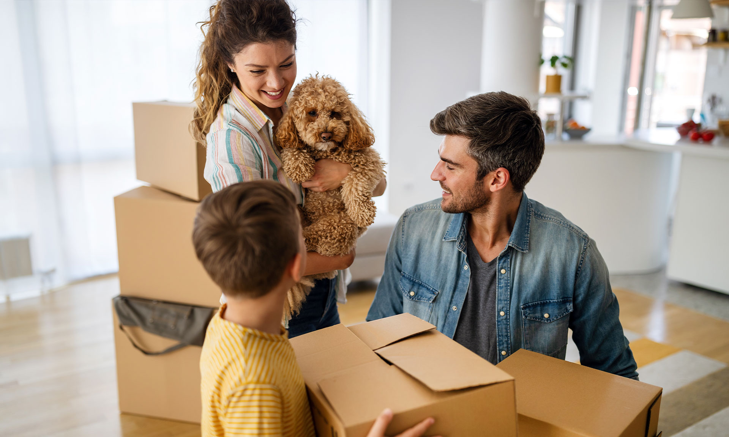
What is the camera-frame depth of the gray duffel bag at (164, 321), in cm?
211.3
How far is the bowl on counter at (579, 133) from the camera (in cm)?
390.8
